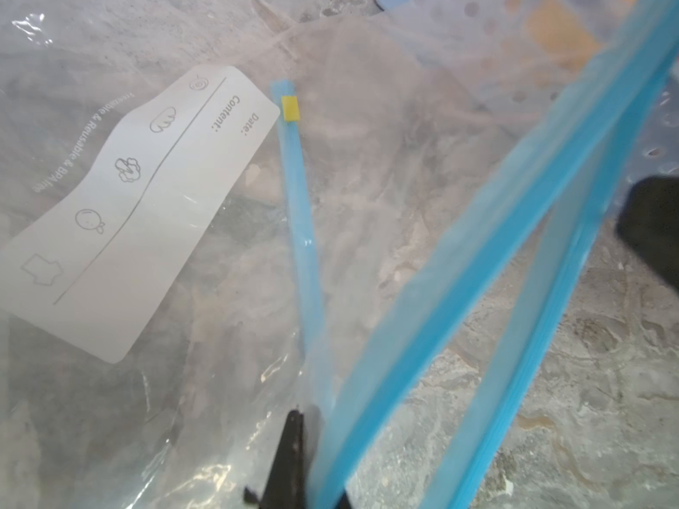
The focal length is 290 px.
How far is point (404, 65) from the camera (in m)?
0.200
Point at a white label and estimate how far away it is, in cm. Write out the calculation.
Position in the image: (83, 274)
Edges: (37, 326), (262, 94)
Apparent span = √((262 − 37)² + (326 − 94)²) = 323 px
Physical span ≈ 15.3 cm
Distance from the camera = focal length × physical span ÷ apparent span = 290 × 15.3 ÷ 323 = 13.7 cm
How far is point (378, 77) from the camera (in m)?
0.193
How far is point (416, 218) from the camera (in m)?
0.183
